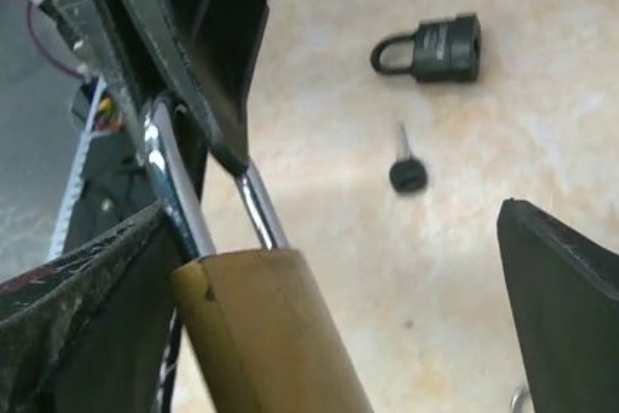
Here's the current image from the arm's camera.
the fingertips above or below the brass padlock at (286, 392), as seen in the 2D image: above
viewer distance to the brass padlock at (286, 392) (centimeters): 13
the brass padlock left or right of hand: left
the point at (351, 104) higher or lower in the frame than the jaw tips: higher
